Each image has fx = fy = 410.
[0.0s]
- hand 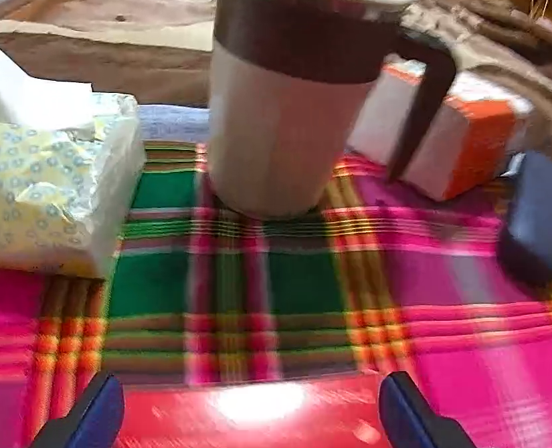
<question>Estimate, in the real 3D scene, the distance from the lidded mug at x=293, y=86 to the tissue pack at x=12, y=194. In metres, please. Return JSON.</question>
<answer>{"value_m": 0.122}</answer>
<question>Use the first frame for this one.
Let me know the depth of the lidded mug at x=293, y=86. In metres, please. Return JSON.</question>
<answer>{"value_m": 0.164}</answer>
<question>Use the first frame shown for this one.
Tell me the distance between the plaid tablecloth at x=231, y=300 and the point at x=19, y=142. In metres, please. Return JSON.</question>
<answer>{"value_m": 0.119}</answer>
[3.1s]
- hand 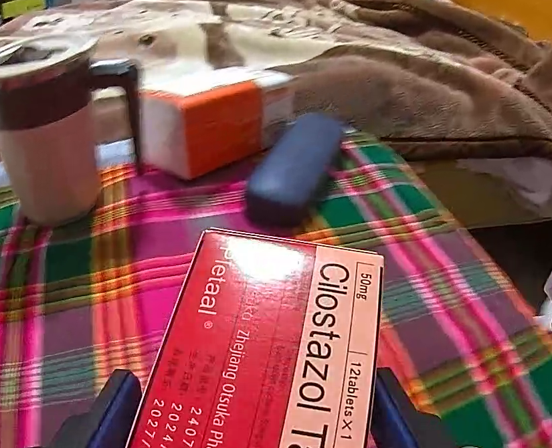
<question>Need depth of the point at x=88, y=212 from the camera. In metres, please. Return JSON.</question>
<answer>{"value_m": 0.298}</answer>
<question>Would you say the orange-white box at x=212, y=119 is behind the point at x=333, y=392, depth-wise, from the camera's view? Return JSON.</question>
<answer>{"value": true}</answer>
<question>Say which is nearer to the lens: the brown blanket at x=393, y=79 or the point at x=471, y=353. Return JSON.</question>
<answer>{"value": "point at x=471, y=353"}</answer>
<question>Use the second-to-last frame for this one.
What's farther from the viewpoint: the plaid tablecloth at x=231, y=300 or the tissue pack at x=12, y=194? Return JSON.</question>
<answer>{"value": "plaid tablecloth"}</answer>
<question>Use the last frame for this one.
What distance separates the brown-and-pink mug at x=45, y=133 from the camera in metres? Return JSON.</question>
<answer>{"value_m": 0.234}</answer>
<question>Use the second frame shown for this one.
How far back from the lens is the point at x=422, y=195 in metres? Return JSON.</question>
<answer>{"value_m": 0.342}</answer>
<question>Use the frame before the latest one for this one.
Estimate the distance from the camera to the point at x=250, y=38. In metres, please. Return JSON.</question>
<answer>{"value_m": 0.155}</answer>
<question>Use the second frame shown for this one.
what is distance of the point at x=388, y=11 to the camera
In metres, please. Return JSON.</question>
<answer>{"value_m": 1.234}</answer>
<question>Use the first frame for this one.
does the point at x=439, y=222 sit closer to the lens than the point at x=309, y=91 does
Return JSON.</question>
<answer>{"value": false}</answer>
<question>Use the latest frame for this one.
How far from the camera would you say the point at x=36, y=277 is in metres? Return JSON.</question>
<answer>{"value_m": 0.243}</answer>
